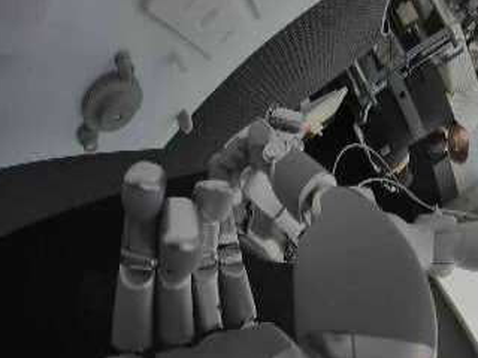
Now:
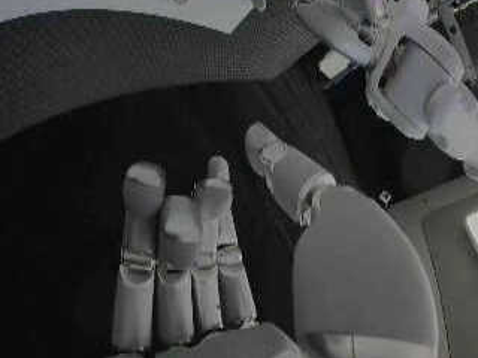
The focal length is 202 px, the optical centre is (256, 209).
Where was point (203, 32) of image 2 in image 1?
[132, 153]
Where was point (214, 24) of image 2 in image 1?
[142, 146]
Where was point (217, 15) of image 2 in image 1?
[143, 139]
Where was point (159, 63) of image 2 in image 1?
[90, 185]
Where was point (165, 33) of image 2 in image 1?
[89, 164]
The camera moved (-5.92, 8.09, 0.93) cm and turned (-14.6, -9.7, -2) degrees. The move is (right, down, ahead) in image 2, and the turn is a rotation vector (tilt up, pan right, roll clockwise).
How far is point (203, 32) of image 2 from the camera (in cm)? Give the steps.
In image 1: (132, 153)
Lens distortion: too large to triangulate
Depth ~ 27.4 cm
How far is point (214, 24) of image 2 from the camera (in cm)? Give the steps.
In image 1: (142, 146)
Lens distortion: too large to triangulate
Depth ~ 26.7 cm
